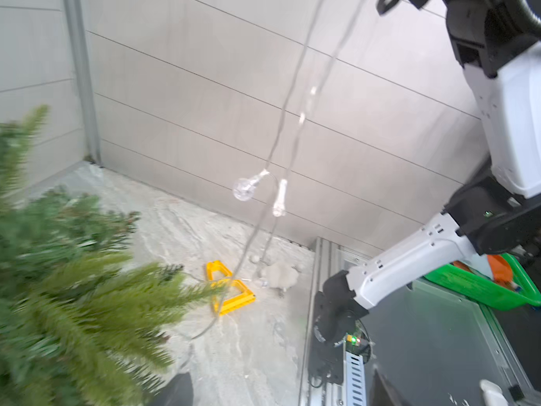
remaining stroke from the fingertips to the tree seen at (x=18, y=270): 85 mm
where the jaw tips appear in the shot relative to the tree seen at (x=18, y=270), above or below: Below
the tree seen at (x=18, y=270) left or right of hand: Left
